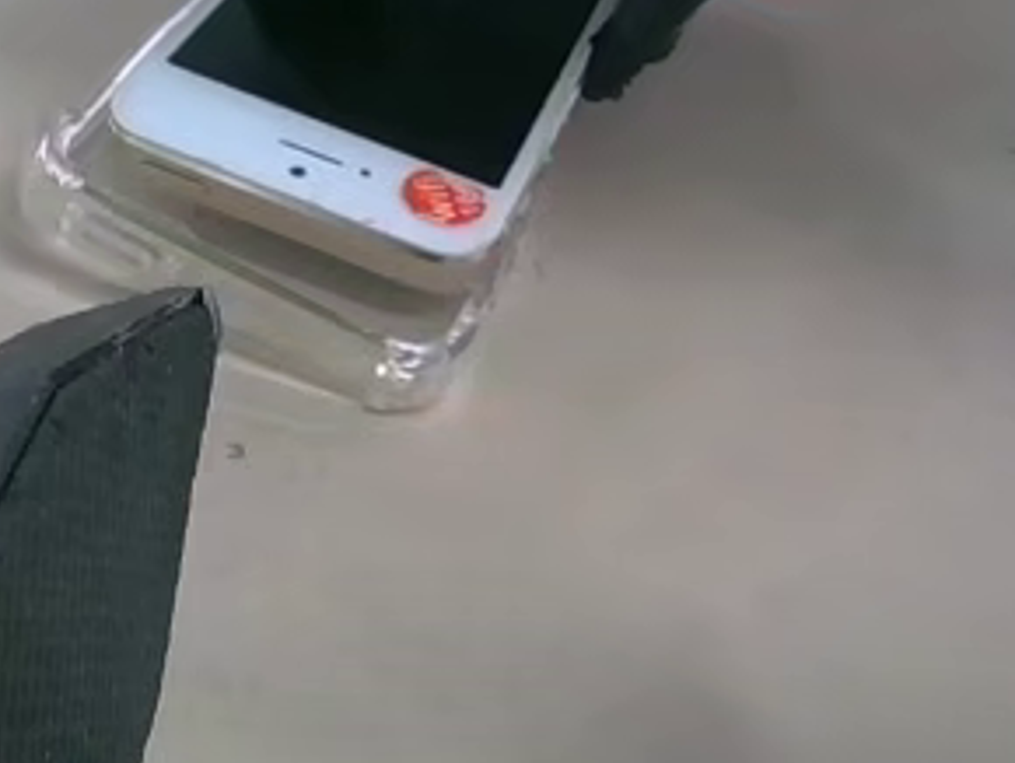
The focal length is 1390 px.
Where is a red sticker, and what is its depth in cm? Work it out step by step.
Pixel: (446, 204)
Endpoints: (403, 185), (485, 216)
Apparent size = sqrt((485 - 403)^2 + (216 - 185)^2) = 88 px
Physical size: about 1.1 cm
Depth = focal length * physical size / apparent size = 1390 * 1.1 / 88 = 17.4 cm
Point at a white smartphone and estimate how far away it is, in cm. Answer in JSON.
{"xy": [376, 68], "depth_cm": 19.6}
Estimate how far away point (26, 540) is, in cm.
6.7
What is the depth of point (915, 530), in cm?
16.7
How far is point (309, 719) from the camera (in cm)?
13.0
